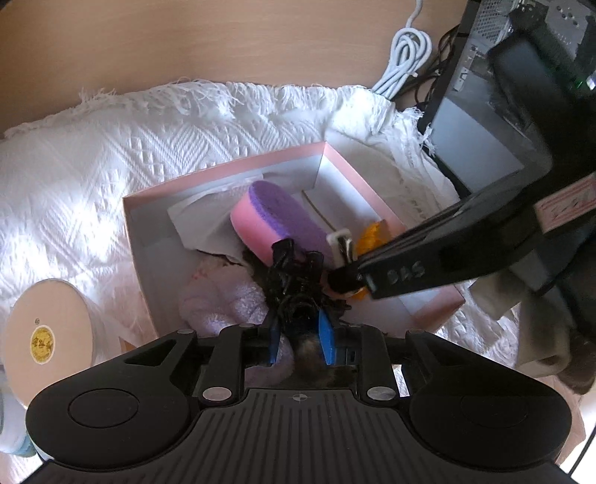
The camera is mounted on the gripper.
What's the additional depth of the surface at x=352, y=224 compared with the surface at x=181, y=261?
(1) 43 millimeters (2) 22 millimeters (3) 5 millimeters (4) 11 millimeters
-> 1
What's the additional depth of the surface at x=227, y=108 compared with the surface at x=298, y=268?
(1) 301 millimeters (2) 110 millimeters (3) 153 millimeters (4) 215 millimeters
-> 2
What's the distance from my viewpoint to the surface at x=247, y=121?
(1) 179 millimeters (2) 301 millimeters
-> 2
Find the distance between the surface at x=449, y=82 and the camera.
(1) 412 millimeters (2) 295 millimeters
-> 2
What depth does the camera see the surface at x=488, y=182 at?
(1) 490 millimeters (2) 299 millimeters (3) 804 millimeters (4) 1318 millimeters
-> 2
